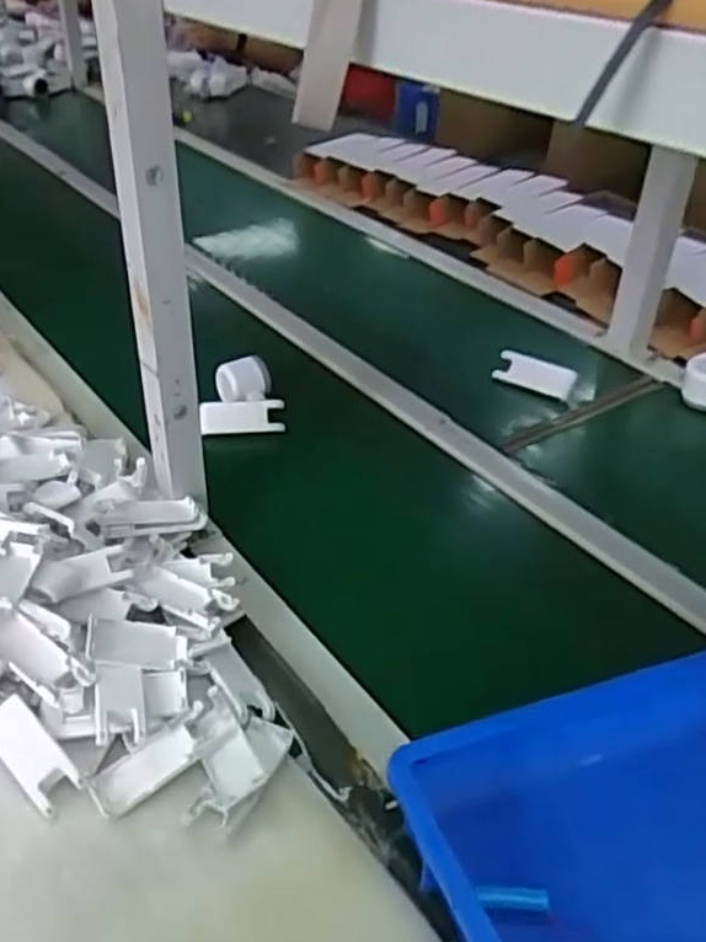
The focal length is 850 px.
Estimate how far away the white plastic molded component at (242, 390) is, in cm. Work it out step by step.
Endpoints: (199, 406), (284, 406)
Physical span ≈ 10.8 cm
Span in pixels = 284 - 199 = 85 px
Distance from the camera = focal length * physical span / span in pixels = 850 * 10.8 / 85 = 108.0 cm
